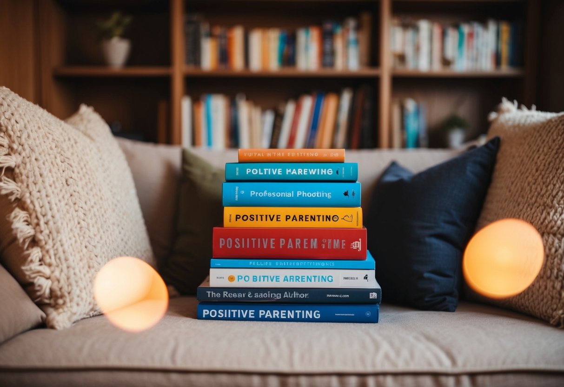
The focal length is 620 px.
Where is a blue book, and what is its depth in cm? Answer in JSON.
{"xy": [289, 296], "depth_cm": 80.3}
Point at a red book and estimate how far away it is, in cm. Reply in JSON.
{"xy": [290, 243], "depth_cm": 81.0}
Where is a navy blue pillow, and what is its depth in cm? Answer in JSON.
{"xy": [427, 227], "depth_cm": 88.3}
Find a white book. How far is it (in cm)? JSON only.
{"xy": [291, 277], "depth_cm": 80.5}
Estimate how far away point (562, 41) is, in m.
1.412
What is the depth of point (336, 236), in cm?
81.1
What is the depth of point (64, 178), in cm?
79.9
